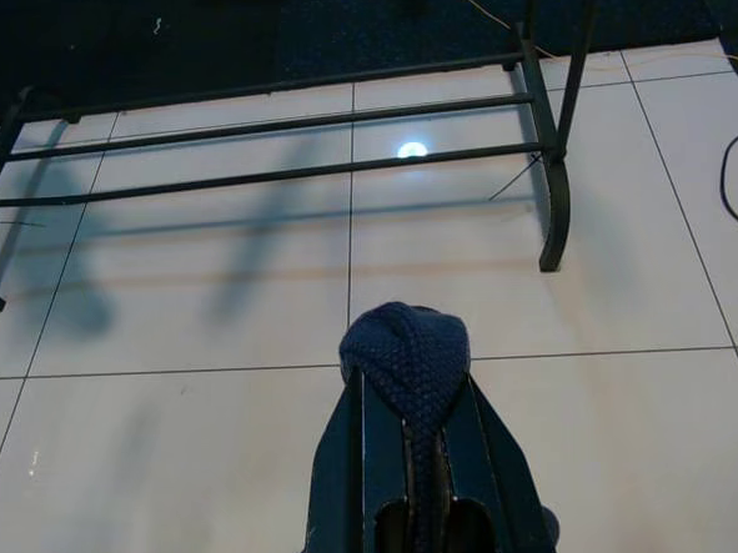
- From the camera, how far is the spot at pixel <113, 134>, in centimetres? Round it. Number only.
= 113
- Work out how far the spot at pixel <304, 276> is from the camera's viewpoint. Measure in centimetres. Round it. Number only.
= 88
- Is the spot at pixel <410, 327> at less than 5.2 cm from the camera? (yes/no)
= no
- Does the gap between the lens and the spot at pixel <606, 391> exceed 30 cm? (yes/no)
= yes
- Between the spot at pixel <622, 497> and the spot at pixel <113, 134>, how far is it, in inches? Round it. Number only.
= 47
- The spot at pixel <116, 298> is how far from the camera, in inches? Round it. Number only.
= 36
